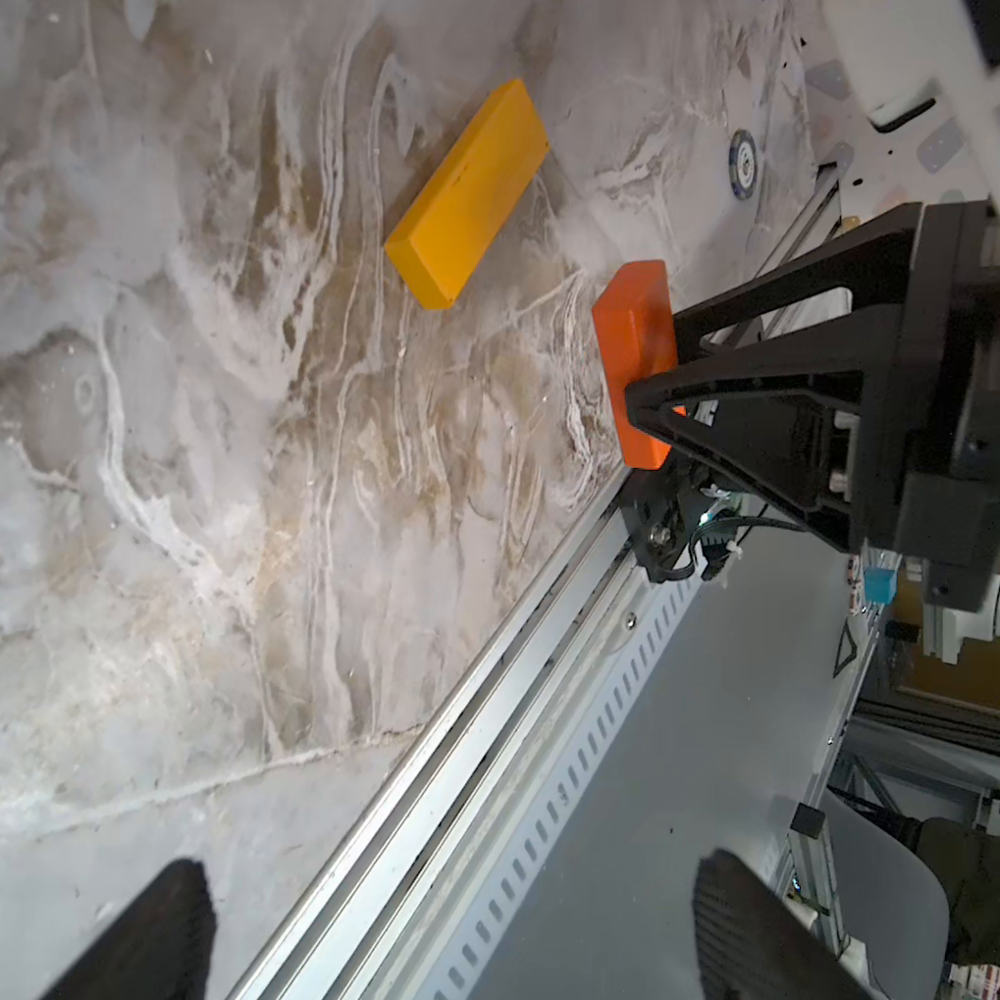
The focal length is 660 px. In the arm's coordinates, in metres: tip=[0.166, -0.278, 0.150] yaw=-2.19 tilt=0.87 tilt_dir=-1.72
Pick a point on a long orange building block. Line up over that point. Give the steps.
Long orange building block: at (633, 315)
Going straight down, the gripper lands at: (109, 662)
Gap right in the picture ~ 0.129 m
Gap up in the picture ~ 0.094 m
Picture right, in the arm's axes = (cos(yaw), sin(yaw)) = (cos(-2.19), sin(-2.19)) = (-0.580, -0.814)
Picture up, in the arm's axes = (-sin(yaw), cos(yaw)) = (0.814, -0.580)
Move = gap right * picture right + gap up * picture up = 0.129 * (-0.580, -0.814) + 0.094 * (0.814, -0.580) = (0.002, -0.160) m
Target = tip + move = (0.166, -0.278) + (0.002, -0.160) = (0.168, -0.438) m
Distance to move = sqrt(0.002**2 + (-0.160)**2) = 0.160 m
Lined up to begin with (within 0.02 m)? 0.160 >= 0.02, so no
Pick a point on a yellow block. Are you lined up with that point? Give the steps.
Yellow block: at (443, 234)
Going straight down, the gripper lands at: (109, 662)
Gap right in the picture ~ 0.115 m
Gap up in the picture ~ 0.128 m
Picture right, in the arm's axes = (cos(yaw), sin(yaw)) = (cos(-2.19), sin(-2.19)) = (-0.580, -0.814)
Picture up, in the arm's axes = (-sin(yaw), cos(yaw)) = (0.814, -0.580)
Move = gap right * picture right + gap up * picture up = 0.115 * (-0.580, -0.814) + 0.128 * (0.814, -0.580) = (0.037, -0.168) m
Target = tip + move = (0.166, -0.278) + (0.037, -0.168) = (0.203, -0.446) m
Distance to move = sqrt(0.037**2 + (-0.168)**2) = 0.172 m
Lined up (within 0.02 m)? 0.172 >= 0.02, so no
